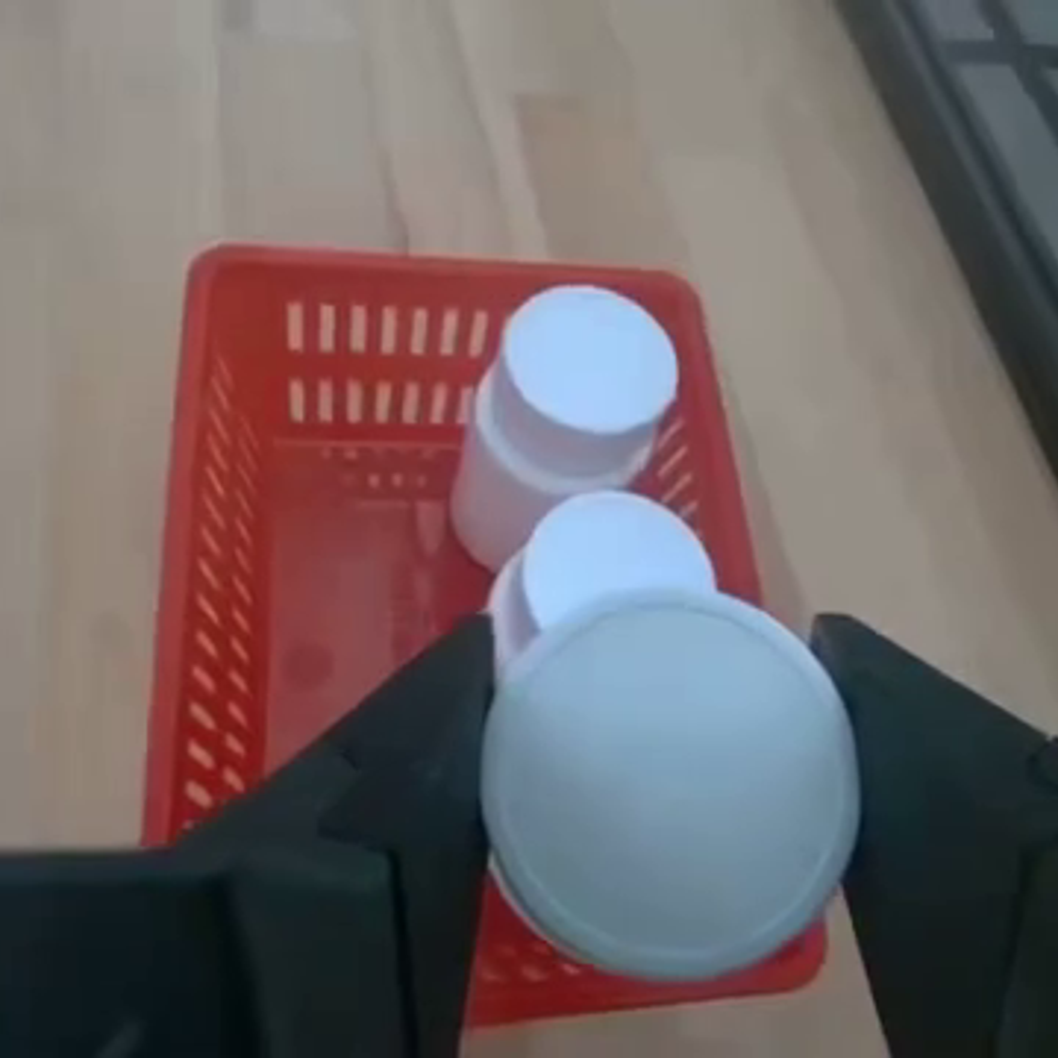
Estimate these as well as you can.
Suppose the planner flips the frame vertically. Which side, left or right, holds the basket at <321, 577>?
Left
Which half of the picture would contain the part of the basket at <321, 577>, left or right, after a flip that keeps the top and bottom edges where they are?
Right
